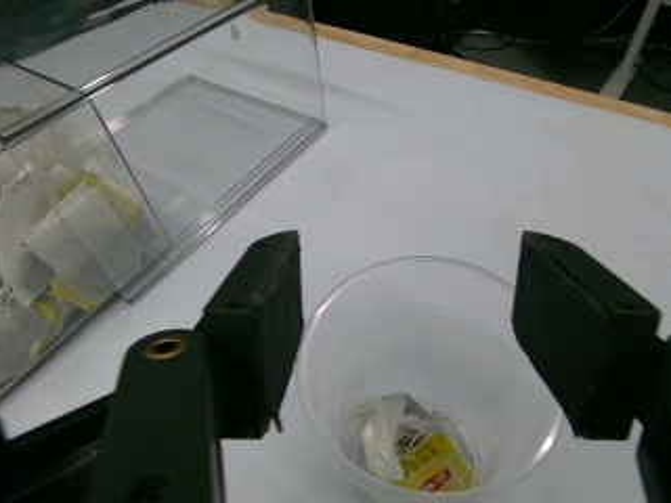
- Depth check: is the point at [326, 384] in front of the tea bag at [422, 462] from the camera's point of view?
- Yep.
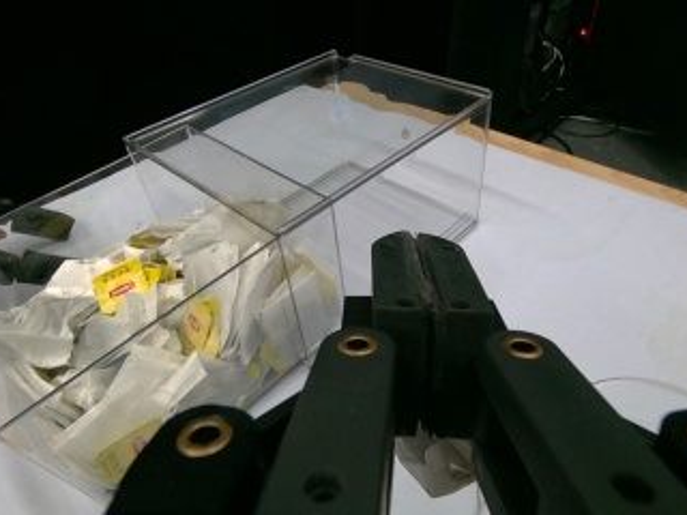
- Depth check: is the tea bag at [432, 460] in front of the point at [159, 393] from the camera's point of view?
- Yep.
